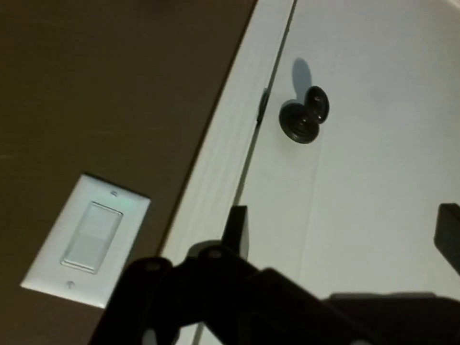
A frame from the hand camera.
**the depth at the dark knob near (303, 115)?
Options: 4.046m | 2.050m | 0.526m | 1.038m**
0.526m

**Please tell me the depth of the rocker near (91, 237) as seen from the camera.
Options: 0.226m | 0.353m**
0.353m

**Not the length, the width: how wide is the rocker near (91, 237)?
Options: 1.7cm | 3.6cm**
3.6cm

